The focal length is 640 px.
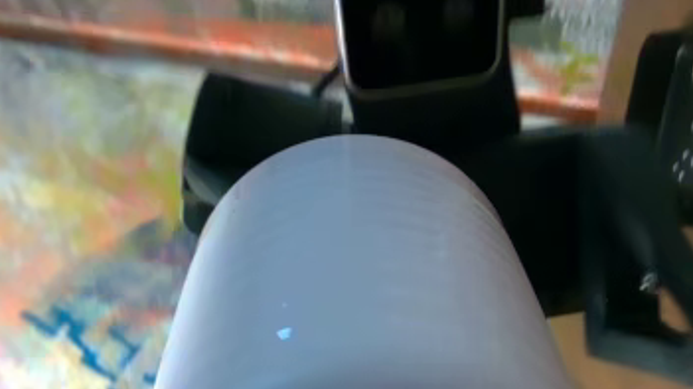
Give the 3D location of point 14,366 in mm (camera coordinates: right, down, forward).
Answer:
(-568, 296, 1099)

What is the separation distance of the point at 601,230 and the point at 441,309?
0.339 ft

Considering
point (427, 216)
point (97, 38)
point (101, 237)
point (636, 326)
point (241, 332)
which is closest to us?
point (241, 332)

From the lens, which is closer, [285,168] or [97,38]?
[285,168]

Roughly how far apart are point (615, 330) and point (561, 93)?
860 millimetres

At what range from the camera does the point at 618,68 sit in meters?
0.90

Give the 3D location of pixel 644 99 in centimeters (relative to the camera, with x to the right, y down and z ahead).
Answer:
(34.8, -11.0, 73.9)

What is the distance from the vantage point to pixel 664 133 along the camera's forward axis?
0.71 m

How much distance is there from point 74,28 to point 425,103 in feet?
2.99

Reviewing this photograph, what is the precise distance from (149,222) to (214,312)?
98.7 cm

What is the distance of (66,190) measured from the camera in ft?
3.36

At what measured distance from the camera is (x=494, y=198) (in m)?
0.18

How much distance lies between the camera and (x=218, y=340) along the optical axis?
0.09 m

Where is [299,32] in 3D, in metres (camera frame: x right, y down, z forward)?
(-0.068, -0.237, 0.963)

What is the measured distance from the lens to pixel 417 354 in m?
0.07

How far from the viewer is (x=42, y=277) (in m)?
1.06

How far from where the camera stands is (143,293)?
3.486 ft

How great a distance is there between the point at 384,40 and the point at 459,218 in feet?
0.26

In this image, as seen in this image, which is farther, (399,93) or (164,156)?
(164,156)

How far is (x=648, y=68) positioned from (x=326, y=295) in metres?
0.75

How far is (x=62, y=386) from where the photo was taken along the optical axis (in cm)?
110.6

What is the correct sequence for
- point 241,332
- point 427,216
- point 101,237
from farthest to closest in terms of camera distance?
point 101,237 > point 427,216 > point 241,332
